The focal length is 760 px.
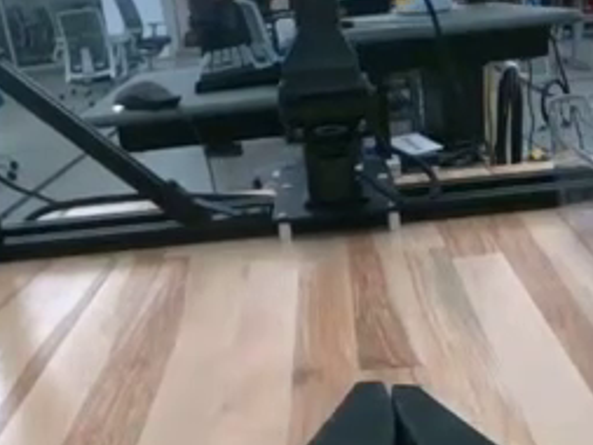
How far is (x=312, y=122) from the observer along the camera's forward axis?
72.2 centimetres

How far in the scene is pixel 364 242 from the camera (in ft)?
2.341

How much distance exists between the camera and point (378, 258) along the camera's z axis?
0.669 m

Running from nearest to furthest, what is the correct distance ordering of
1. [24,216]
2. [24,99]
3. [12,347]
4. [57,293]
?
[12,347], [57,293], [24,99], [24,216]

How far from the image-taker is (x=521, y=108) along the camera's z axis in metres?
1.339

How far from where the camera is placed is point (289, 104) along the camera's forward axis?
0.712m

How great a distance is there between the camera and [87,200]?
2.919ft

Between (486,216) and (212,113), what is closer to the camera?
(486,216)

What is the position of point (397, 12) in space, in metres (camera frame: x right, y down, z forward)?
(0.183, -0.375, 1.405)

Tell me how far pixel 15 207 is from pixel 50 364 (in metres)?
0.347

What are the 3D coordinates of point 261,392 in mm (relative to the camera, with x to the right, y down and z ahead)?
(-22, 107, 471)

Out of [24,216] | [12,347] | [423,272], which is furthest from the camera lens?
[24,216]

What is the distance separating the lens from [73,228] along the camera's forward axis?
811 millimetres

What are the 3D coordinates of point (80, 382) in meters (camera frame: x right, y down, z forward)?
(-0.145, 0.108, 0.510)

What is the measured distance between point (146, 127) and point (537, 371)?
2.759ft

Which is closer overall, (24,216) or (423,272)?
(423,272)

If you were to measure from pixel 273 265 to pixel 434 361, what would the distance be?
0.764 feet

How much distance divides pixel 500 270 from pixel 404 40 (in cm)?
63.8

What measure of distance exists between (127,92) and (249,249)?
59.6 centimetres

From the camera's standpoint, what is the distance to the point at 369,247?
2.291 ft

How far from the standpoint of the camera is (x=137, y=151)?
46.56 inches

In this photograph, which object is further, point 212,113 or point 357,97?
point 212,113

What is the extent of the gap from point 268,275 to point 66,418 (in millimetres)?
240
